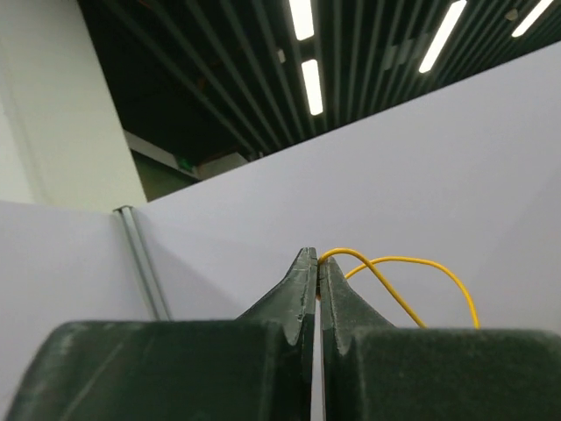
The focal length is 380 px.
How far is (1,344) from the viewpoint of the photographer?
493mm

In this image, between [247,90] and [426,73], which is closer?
[247,90]

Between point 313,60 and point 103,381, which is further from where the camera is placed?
point 313,60

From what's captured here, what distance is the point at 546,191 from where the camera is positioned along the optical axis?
0.663 metres

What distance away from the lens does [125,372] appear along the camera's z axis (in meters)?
0.033

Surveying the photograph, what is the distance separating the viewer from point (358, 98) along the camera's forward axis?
13.262ft

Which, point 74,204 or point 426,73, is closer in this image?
point 74,204

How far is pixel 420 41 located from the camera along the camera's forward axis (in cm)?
348.1

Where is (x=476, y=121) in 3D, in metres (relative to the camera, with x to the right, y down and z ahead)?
(0.373, -0.170, 0.685)

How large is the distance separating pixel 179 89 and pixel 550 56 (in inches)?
113.30

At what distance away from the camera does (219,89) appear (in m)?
3.246

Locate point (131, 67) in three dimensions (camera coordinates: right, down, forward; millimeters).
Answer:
(-1004, -966, 2685)

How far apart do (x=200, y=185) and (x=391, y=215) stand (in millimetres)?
388

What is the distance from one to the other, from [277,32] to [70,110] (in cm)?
179.9

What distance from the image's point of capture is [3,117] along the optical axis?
1.117m

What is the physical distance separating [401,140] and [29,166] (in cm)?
101.0

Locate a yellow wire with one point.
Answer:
[390,288]

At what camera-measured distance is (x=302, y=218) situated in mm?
751
